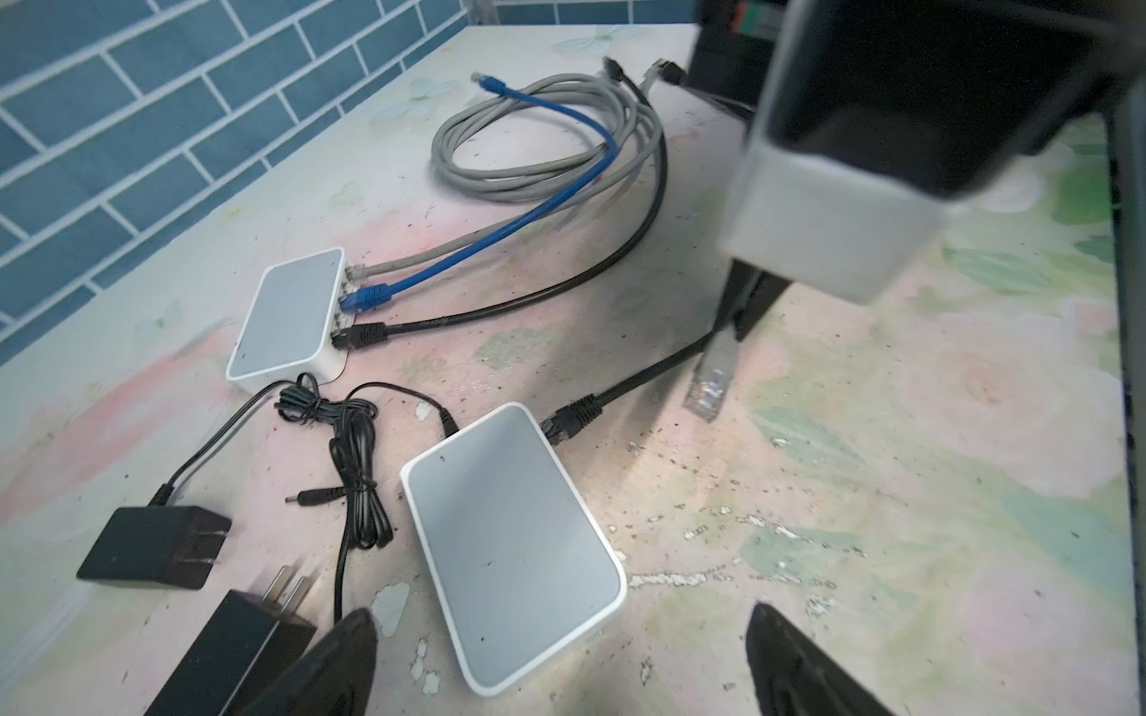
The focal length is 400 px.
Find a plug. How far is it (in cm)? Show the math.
Location: (157, 543)
Edges: (151, 583), (156, 505)
Span in the image = √((156 − 151)² + (583 − 505)²) = 78 px
Physical span ≈ 3.9 cm
Depth = focal length × physical span ÷ span in the image = 400 × 3.9 ÷ 78 = 20.0 cm
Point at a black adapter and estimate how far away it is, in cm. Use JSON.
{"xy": [252, 639], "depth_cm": 16.7}
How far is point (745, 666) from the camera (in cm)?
15.3
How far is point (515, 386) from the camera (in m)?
0.243
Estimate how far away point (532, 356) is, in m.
0.253
